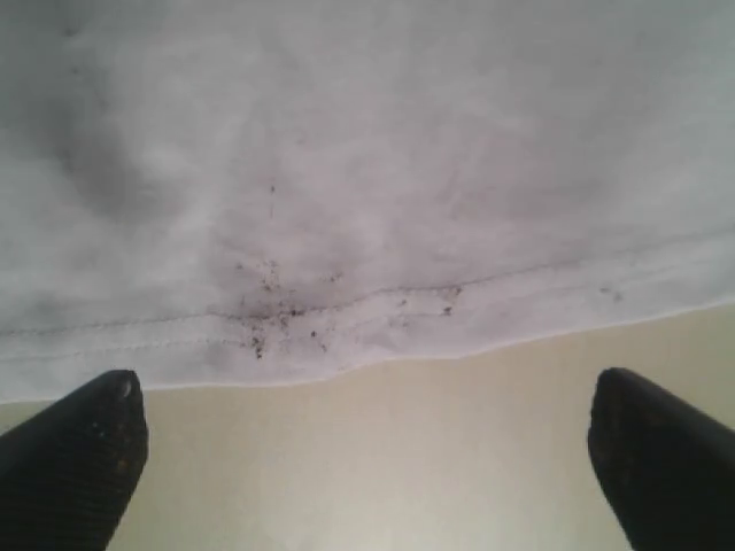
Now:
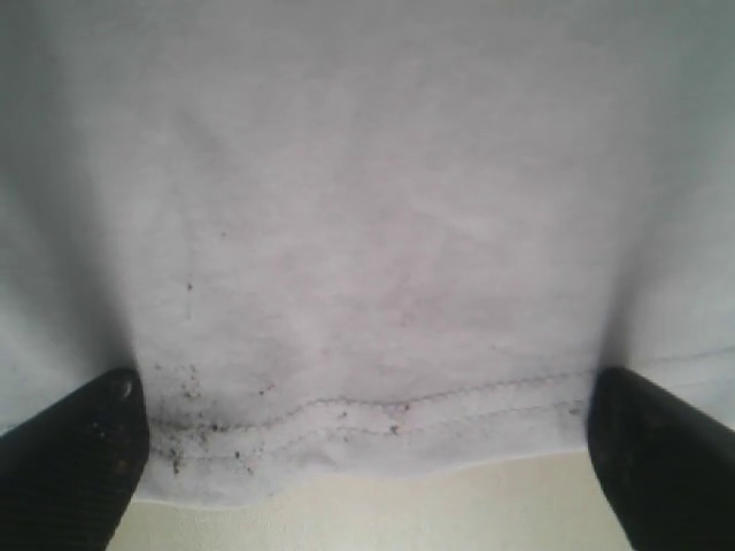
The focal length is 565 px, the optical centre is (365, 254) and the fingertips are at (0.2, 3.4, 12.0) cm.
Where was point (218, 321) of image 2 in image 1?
[296, 220]
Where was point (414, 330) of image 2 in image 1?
[462, 222]
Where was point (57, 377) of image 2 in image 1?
[155, 277]
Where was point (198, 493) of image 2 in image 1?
[279, 371]
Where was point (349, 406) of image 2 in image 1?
[408, 294]
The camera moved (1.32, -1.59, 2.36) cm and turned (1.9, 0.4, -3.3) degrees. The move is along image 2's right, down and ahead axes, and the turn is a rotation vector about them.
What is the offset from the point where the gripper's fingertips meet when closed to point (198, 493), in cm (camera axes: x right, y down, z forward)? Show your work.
Same point in image 1: (279, 371)
Lens distortion: small
With the camera's turn undone = (279, 371) rotated by (-1.9, -0.4, 3.3) degrees = (267, 385)
Disparity in y = 385 - 493 = -108 px
Pixels from centre = 385 - 254 = 131 px
Depth = (focal length * move down - pixels from centre * move ahead) / disparity = (565 * (-1.59) - 131 * 2.36) / (-108) = (-898.35 - 309.16) / (-108) = -1207.51 / (-108) = 11.2 cm
Right of the camera = (x - centre x) * depth / focal length = (198 - 365) * 11.2 / 565 = -3.3 cm
Down from the camera = (y - centre y) * depth / focal length = (493 - 254) * 11.2 / 565 = 4.7 cm
From the fingertips = (right, down, depth) - fingertips = (-3.3, 4.7, 11.2) - (0.2, 3.4, 12.0) = (-3.5, 1.3, -0.8) cm
Between the fingers? maybe
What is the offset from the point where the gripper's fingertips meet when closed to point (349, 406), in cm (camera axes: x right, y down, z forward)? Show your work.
Same point in image 1: (408, 294)
Lens distortion: small
With the camera's turn undone = (408, 294) rotated by (-1.9, -0.4, 3.3) degrees = (401, 315)
Disparity in y = 315 - 406 = -91 px
Pixels from centre = 315 - 254 = 61 px
Depth = (focal length * move down - pixels from centre * move ahead) / disparity = (565 * (-1.59) - 61 * 2.36) / (-91) = (-898.35 - 143.96) / (-91) = -1042.31 / (-91) = 11.5 cm
Right of the camera = (x - centre x) * depth / focal length = (349 - 365) * 11.5 / 565 = -0.3 cm
Down from the camera = (y - centre y) * depth / focal length = (406 - 254) * 11.5 / 565 = 3.1 cm
From the fingertips = (right, down, depth) - fingertips = (-0.3, 3.1, 11.5) - (0.2, 3.4, 12.0) = (-0.5, -0.3, -0.5) cm
Between the fingers? yes
